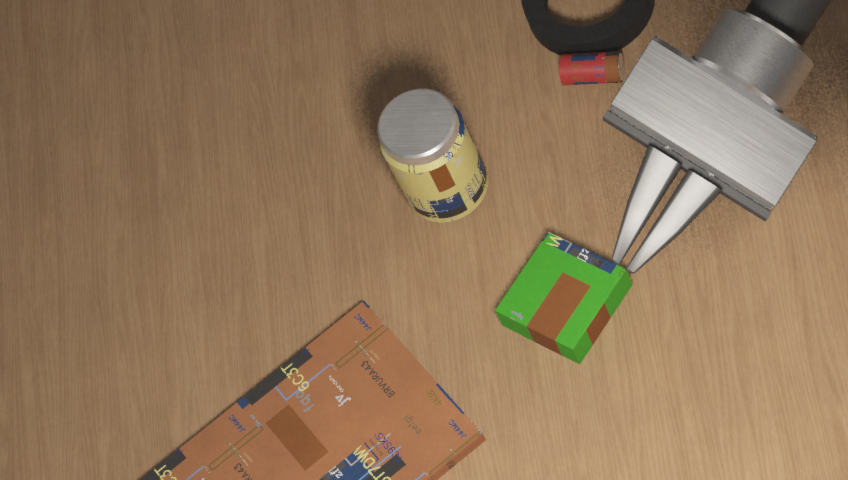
(1) The jar at <432, 155> — how wide is it in reality in m?
Solution: ~0.07 meters
(2) In the actual world, the jar at <432, 155> is how far from the box at <564, 297> in m?
Solution: ~0.15 meters
(3) How much is the width of the box at <564, 297> in m?
Solution: ~0.08 meters
